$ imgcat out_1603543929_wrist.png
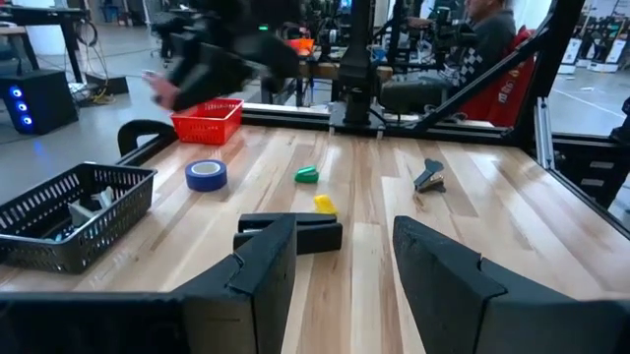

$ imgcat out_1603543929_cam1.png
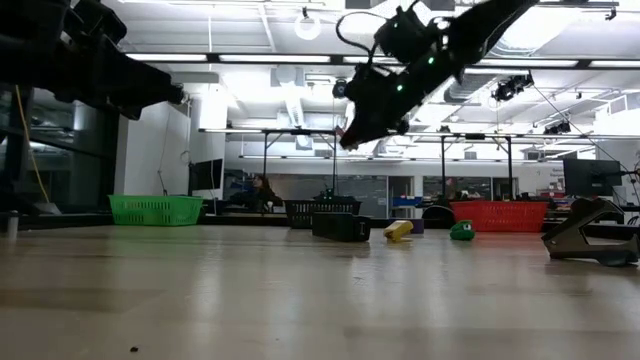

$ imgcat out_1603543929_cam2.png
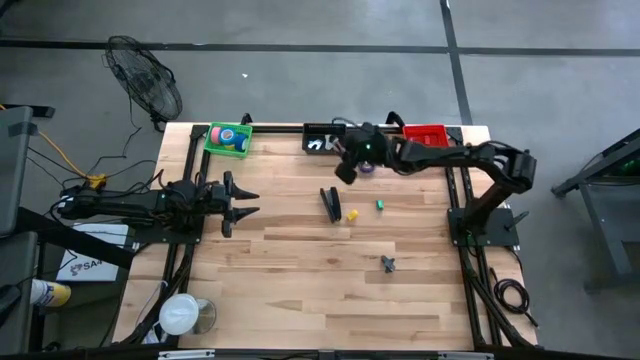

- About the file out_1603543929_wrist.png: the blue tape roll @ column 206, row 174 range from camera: 47.5 cm.
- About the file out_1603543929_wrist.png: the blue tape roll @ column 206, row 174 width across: 6.0 cm.
